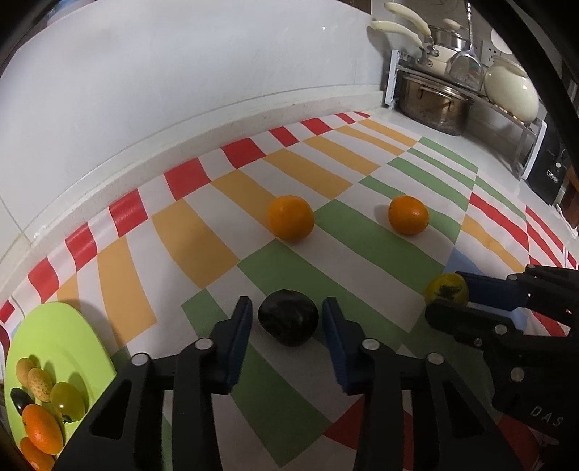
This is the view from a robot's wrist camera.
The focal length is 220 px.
**Question:** Is pulling the large orange at x=409, y=216 to the left in the photo a way to move it away from the dark fruit at x=288, y=314?
**Answer:** No

**Question:** In a depth image where larger numbers mean farther from the camera, which would have the smaller value, the dark fruit at x=288, y=314 or the large orange at x=409, y=216?
**Answer:** The dark fruit

**Question:** When the large orange at x=409, y=216 is pulled away from the dark fruit at x=288, y=314, which side of the large orange at x=409, y=216 goes last, left or right?
**Answer:** Left

**Question:** If this scene were split into depth-ordered layers for compositing, would the layer for the dark fruit at x=288, y=314 sit above the layer for the large orange at x=409, y=216?
**Answer:** Yes

